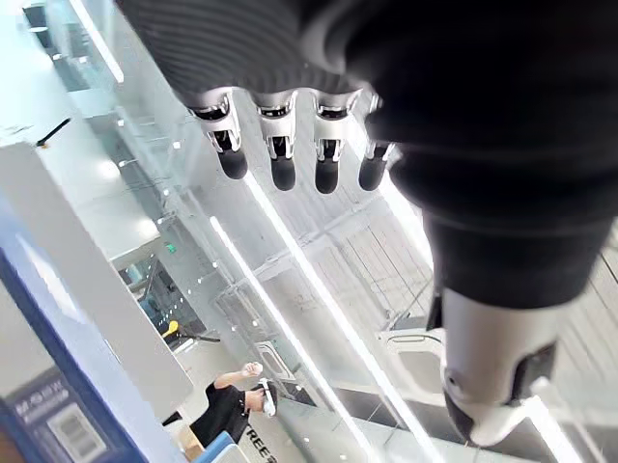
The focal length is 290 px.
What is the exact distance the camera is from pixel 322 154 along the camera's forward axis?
0.156m

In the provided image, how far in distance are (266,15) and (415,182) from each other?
0.118ft

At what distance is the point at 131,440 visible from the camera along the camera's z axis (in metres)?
0.172

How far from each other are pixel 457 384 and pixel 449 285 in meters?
0.049

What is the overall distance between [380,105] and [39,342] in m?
0.225

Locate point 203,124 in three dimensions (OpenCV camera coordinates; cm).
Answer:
(-3.9, -3.9, 10.1)

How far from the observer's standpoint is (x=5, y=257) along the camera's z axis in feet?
0.572

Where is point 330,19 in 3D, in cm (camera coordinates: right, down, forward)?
(0.2, -3.2, 4.3)

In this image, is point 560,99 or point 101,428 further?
point 101,428

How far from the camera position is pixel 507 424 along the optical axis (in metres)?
0.093

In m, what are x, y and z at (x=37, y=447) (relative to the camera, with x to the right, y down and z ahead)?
(-0.152, 0.113, 0.153)

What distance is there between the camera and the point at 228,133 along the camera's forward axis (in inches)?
4.57

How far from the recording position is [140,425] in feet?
0.655

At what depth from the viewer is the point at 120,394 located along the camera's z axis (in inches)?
7.91

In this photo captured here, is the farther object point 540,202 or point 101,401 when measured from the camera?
point 101,401

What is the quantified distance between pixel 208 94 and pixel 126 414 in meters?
0.214

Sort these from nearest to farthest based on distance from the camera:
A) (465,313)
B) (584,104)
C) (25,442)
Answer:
(584,104), (465,313), (25,442)

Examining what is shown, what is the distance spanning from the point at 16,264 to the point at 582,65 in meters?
0.266

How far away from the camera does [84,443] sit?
0.529ft

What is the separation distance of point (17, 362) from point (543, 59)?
24.7 centimetres

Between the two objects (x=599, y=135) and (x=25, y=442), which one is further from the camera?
(x=25, y=442)

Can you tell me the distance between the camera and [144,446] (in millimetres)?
181

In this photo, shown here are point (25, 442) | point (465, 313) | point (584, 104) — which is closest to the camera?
point (584, 104)
